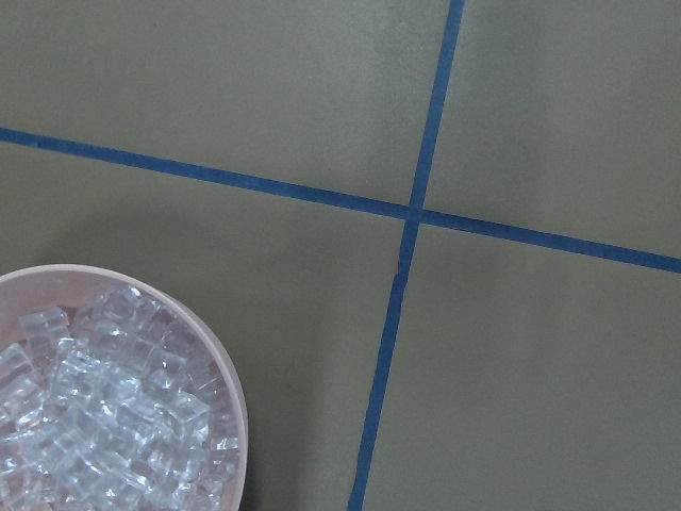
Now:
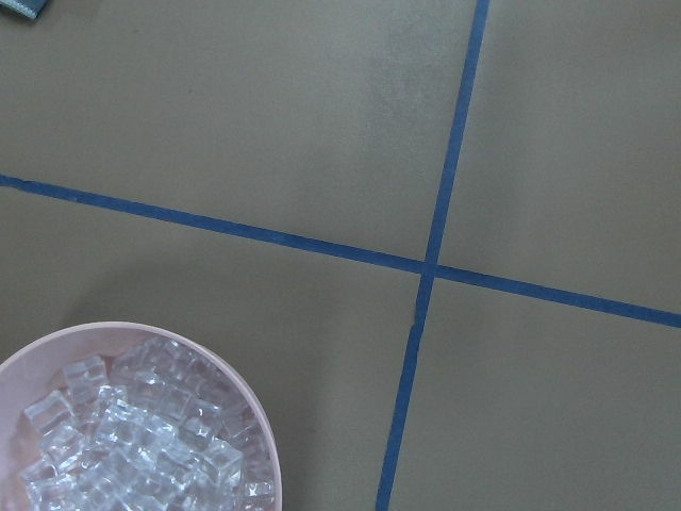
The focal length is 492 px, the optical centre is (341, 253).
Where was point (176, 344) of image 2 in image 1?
[136, 291]
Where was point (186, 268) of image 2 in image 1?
[154, 216]
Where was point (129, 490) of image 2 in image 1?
[92, 445]
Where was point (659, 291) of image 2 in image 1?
[664, 235]
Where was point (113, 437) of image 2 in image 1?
[73, 390]
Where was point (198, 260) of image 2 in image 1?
[167, 207]
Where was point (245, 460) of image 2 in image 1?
[212, 414]
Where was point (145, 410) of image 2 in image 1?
[107, 362]
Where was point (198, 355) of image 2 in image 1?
[161, 303]
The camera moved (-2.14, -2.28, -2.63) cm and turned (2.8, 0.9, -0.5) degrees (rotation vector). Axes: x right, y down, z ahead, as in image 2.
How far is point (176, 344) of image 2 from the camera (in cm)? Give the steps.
In image 1: (136, 291)
Lens distortion: small
With the camera's turn undone = (136, 291) rotated by (-2.8, -0.9, 0.5) degrees = (125, 314)
Disparity in x = 125 - 176 = -51 px
Pixels from centre = 125 - 341 = -216 px
Depth = (focal length · move right - pixels from centre · move ahead) / disparity = (492 · (-2.14) - (-216) · (-2.63)) / (-51) = (-1052.88 - 568.08) / (-51) = -1620.96 / (-51) = 31.8 cm
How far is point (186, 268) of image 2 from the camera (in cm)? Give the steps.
In image 1: (154, 216)
Lens distortion: small
With the camera's turn undone = (154, 216) rotated by (-2.8, -0.9, 0.5) degrees = (146, 238)
Disparity in x = 146 - 186 = -40 px
Pixels from centre = 146 - 341 = -195 px
Depth = (focal length · move right - pixels from centre · move ahead) / disparity = (492 · (-2.14) - (-195) · (-2.63)) / (-40) = (-1052.88 - 512.85) / (-40) = -1565.73 / (-40) = 39.1 cm
